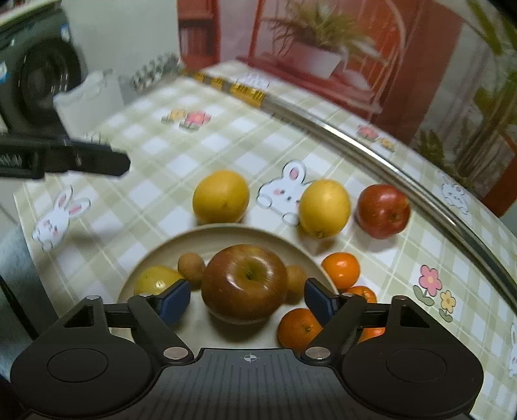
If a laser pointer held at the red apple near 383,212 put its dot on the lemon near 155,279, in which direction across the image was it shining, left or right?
Left

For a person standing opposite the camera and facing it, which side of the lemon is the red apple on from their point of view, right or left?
Left

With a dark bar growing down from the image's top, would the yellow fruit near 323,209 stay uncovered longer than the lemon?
No

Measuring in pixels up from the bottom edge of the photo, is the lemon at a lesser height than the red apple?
Yes

